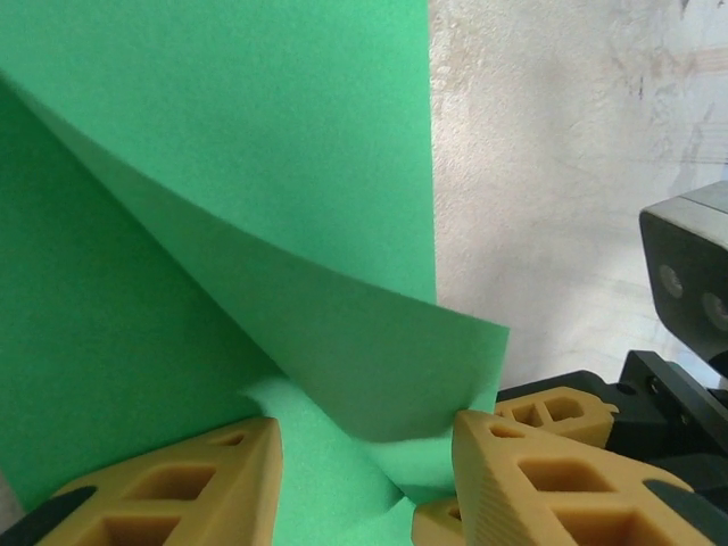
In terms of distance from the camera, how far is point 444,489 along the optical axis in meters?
0.13

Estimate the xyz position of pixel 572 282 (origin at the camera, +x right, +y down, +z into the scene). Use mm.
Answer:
(103, 6, 213)

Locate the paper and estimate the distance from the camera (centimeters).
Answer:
(206, 193), 7.4 centimeters

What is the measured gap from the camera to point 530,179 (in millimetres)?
158

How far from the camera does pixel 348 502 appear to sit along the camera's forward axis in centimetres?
12.0

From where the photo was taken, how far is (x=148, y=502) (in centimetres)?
6.1

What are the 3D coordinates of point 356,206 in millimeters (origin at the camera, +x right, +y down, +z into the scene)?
(-1, -14, 100)

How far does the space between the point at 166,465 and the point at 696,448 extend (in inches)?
5.37

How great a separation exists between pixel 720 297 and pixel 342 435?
10.1 cm

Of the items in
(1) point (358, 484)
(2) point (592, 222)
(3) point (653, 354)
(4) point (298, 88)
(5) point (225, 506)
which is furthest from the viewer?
(2) point (592, 222)

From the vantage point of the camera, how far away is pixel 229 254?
0.08 metres

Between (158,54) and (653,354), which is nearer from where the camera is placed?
(158,54)

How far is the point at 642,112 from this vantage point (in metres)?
0.23

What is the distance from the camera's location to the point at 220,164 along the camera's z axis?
0.246 ft

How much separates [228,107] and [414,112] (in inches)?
1.95

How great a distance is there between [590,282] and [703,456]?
0.428 ft

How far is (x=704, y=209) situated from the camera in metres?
0.11

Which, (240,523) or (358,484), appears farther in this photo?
(358,484)
